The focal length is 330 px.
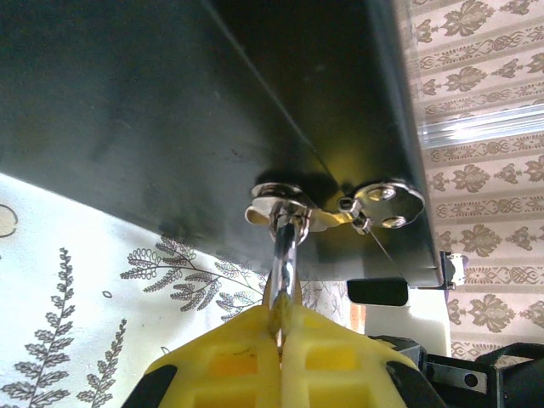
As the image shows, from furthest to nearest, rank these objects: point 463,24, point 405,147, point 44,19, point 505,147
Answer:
point 505,147
point 463,24
point 405,147
point 44,19

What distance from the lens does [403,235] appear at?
0.106m

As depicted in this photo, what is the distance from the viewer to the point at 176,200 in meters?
0.091

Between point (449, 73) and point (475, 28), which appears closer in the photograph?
point (475, 28)

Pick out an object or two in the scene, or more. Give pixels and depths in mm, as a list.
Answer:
- silvery clasp (382, 200): 78 mm

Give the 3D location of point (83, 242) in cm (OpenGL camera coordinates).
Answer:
(-5.2, -1.0, -9.0)

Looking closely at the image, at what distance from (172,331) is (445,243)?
704 millimetres

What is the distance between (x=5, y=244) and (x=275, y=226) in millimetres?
62

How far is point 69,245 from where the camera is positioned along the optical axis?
0.282 ft

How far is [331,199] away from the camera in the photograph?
0.274 ft

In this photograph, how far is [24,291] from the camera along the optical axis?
0.076 metres

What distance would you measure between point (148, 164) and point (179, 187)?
1.2 centimetres

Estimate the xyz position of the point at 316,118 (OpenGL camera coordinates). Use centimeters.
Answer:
(0.7, 1.5, -5.6)

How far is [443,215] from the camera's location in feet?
2.359

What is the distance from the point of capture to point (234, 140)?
6.4 centimetres

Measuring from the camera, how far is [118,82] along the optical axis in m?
0.052

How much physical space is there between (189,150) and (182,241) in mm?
61

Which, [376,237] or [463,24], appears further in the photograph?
[463,24]
